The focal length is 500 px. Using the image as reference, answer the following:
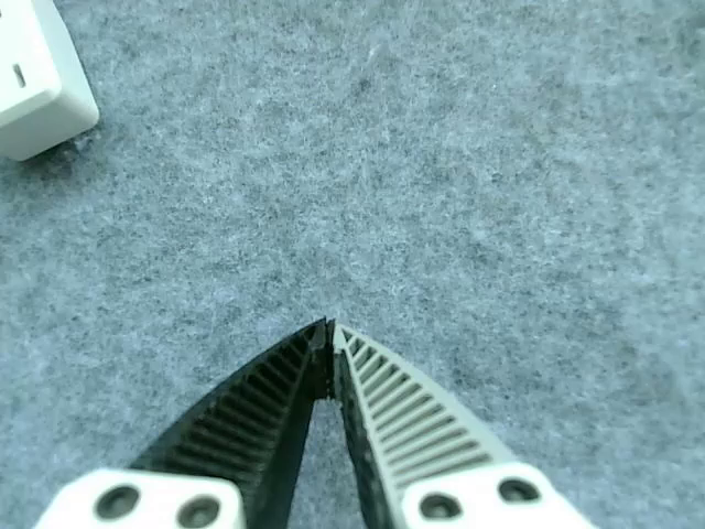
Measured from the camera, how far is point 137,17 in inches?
5.72

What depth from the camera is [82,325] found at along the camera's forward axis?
139 mm

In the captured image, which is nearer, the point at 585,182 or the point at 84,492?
the point at 84,492

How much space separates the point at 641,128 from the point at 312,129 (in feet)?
0.30

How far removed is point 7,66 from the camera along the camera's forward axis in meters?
0.11

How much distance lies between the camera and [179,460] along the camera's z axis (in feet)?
0.27

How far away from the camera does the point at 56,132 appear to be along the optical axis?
12.8cm

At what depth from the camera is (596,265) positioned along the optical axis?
0.13m

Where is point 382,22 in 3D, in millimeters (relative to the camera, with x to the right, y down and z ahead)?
(9, -69, 142)

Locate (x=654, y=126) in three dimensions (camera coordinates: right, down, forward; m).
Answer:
(0.083, -0.038, 0.138)

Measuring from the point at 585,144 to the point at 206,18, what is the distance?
11.3 cm

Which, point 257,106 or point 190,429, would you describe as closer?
point 190,429

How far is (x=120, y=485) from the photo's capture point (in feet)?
0.24

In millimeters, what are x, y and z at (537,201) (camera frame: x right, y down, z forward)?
(51, -17, 137)

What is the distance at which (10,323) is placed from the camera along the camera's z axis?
139 mm

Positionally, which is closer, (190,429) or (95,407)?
(190,429)

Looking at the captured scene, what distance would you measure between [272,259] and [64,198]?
0.06m

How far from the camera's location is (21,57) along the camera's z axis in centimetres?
11.1

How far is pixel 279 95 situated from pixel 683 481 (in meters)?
0.15

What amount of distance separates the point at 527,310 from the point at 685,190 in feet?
0.18

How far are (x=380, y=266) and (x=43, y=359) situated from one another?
9.7cm
